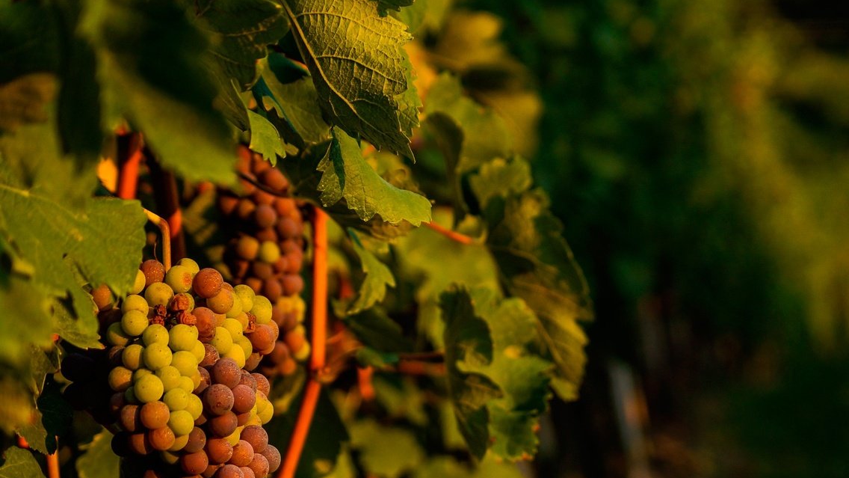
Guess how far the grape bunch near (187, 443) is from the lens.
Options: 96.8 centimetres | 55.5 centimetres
55.5 centimetres
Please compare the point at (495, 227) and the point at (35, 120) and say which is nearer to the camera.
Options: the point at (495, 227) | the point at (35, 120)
the point at (35, 120)
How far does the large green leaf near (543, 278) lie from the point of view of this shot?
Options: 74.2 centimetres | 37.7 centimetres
74.2 centimetres
